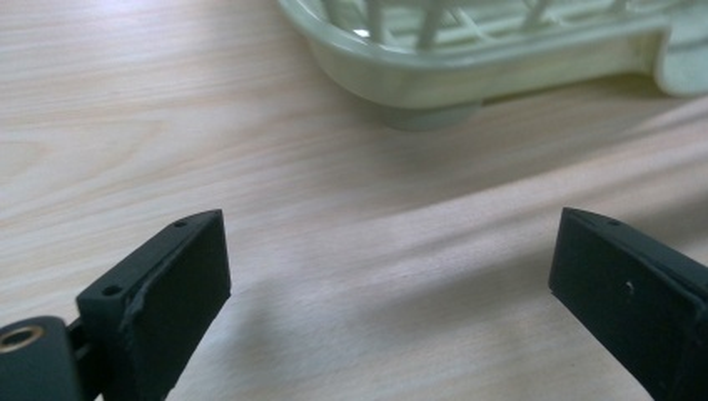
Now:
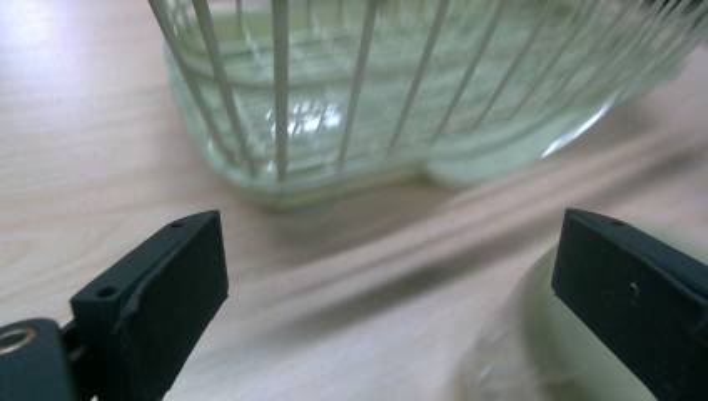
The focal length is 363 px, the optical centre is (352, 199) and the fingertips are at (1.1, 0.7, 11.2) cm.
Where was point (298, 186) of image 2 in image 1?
[453, 58]
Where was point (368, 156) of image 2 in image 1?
[589, 11]
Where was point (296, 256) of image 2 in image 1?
[411, 190]
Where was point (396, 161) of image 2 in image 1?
[631, 23]
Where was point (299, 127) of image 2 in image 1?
out of view
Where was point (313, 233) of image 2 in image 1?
[439, 153]
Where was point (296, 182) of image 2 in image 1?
[451, 53]
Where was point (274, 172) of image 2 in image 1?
[413, 37]
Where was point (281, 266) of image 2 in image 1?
[389, 204]
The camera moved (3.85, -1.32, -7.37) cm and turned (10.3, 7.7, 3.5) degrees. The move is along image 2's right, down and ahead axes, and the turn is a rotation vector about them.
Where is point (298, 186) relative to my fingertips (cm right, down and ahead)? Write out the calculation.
Same point in image 1: (453, 58)
Lens distortion: small
With the camera's turn undone = (453, 58) rotated by (-10.3, -7.7, -3.5) degrees = (392, 128)
Shift in x = 392 − 298 = 94 px
Pixels from centre = 392 − 352 = 40 px
Depth = (focal length × move right − pixels from centre × move ahead) / shift = (363 × 3.85 − 40 × (-7.37)) / 94 = (1397.55 − (-294.8)) / 94 = 1692.35 / 94 = 18.0 cm
Right of the camera = (x − centre x) × depth / focal length = (298 − 352) × 18.0 / 363 = -2.7 cm
Down from the camera = (y − centre y) × depth / focal length = (186 − 199) × 18.0 / 363 = -0.6 cm
From the fingertips = (right, down, depth) − fingertips = (-2.7, -0.6, 18.0) − (1.1, 0.7, 11.2) = (-3.8, -1.3, 6.8) cm
Between the fingers? no
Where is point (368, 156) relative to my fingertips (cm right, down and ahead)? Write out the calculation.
Same point in image 1: (589, 11)
Lens distortion: small
With the camera's turn undone = (589, 11) rotated by (-10.3, -7.7, -3.5) degrees = (503, 87)
Shift in x = 503 − 368 = 135 px
Pixels from centre = 503 − 352 = 151 px
Depth = (focal length × move right − pixels from centre × move ahead) / shift = (363 × 3.85 − 151 × (-7.37)) / 135 = (1397.55 − (-1112.87)) / 135 = 2510.42 / 135 = 18.6 cm
Right of the camera = (x − centre x) × depth / focal length = (368 − 352) × 18.6 / 363 = 0.8 cm
Down from the camera = (y − centre y) × depth / focal length = (156 − 199) × 18.6 / 363 = -2.2 cm
From the fingertips = (right, down, depth) − fingertips = (0.8, -2.2, 18.6) − (1.1, 0.7, 11.2) = (-0.3, -2.9, 7.4) cm
Between the fingers? no
